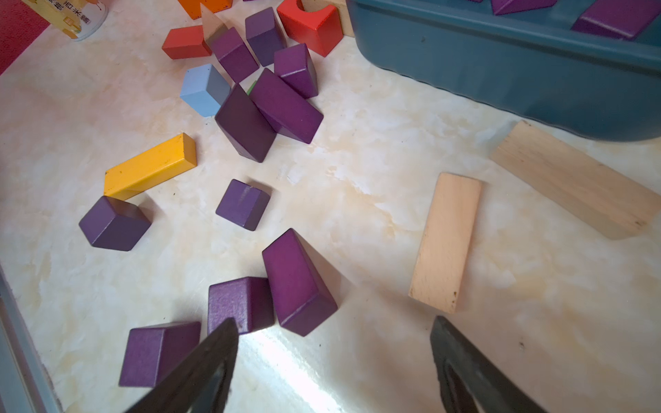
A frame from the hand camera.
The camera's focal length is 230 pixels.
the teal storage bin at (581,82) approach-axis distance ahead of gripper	6.6 centimeters.
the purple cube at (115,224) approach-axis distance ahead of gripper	9.5 centimeters.
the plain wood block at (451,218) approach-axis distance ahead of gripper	5.7 centimeters.
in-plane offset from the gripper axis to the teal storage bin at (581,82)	Right 12.4 centimeters and up 8.5 centimeters.
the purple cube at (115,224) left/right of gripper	Left.
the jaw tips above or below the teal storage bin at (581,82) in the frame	Below.
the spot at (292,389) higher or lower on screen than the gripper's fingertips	Lower.
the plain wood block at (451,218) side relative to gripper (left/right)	Right.
